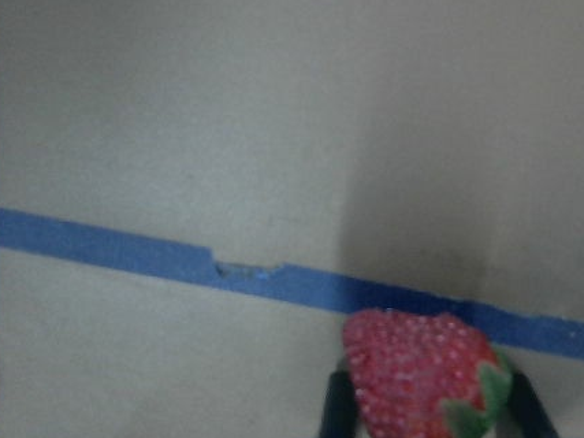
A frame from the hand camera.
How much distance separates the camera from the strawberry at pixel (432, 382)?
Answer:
About 125 millimeters.
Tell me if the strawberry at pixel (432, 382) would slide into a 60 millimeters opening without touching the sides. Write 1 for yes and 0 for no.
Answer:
1
